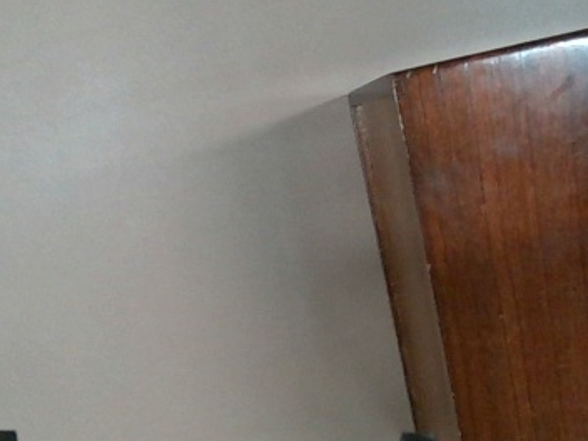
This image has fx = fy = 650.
Which would the camera see as farther away: the surface at (530,354) or the surface at (243,159)?
(A) the surface at (530,354)
(B) the surface at (243,159)
-> B
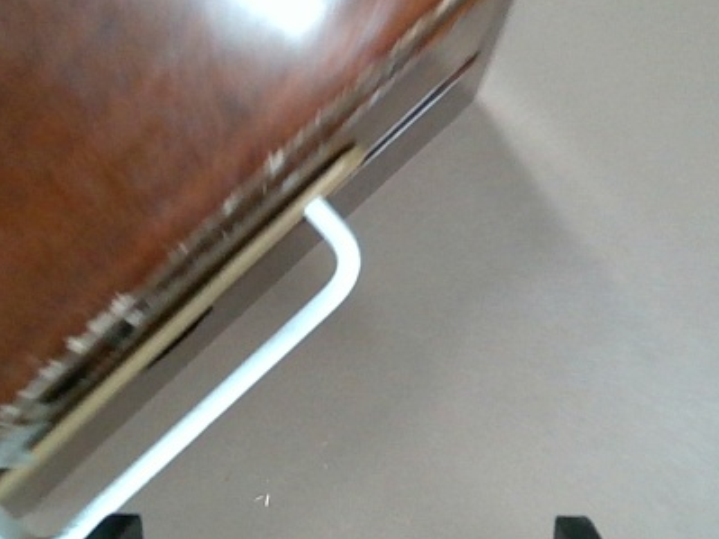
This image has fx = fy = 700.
Which would the camera see as farther away: the surface at (395,123) or the surface at (301,520)?
(A) the surface at (395,123)
(B) the surface at (301,520)
-> B
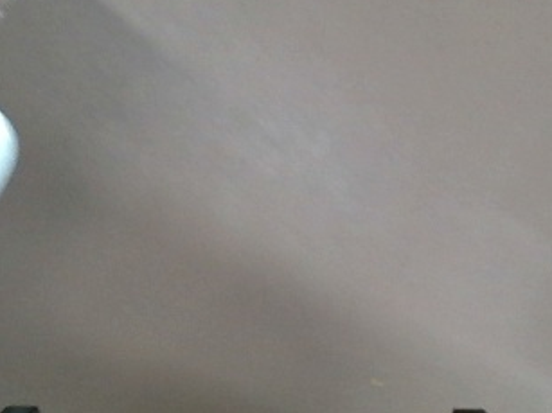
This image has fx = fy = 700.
Which would the camera see as farther away: the surface at (436,372) or the surface at (187,234)?
(A) the surface at (187,234)
(B) the surface at (436,372)
-> B
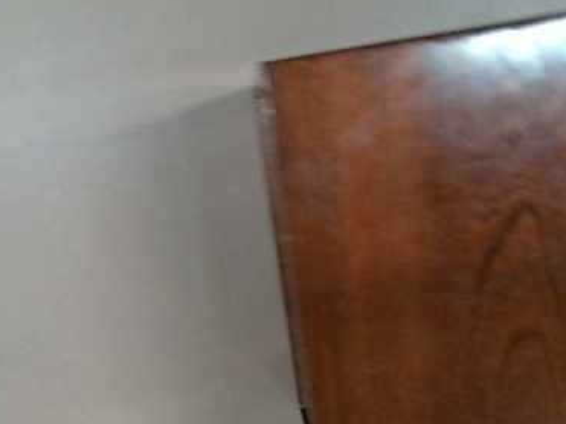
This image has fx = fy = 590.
Which would the camera see as farther away: the surface at (3,389) or the surface at (321,385)?
(A) the surface at (321,385)
(B) the surface at (3,389)
-> B
